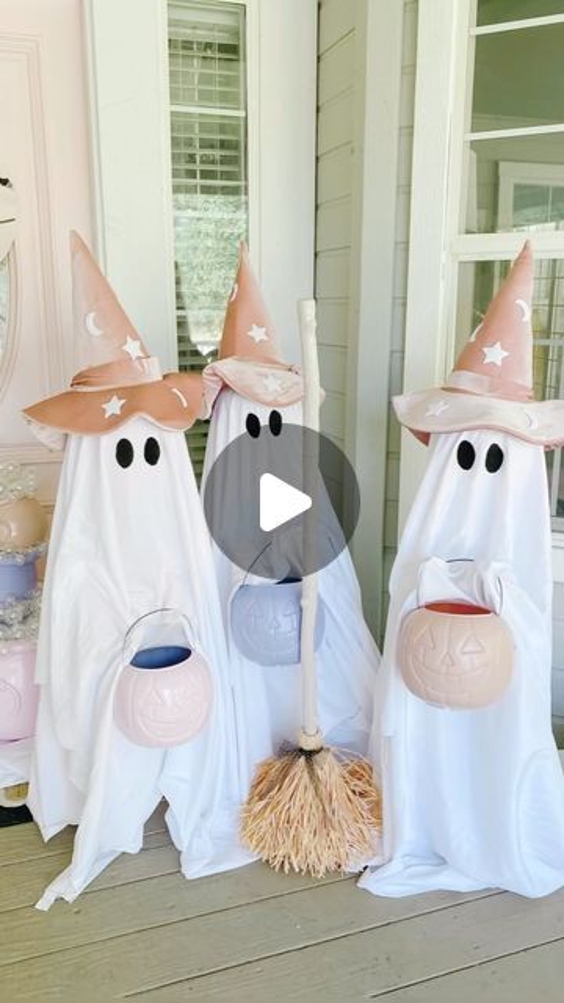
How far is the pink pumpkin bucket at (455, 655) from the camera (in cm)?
135.4
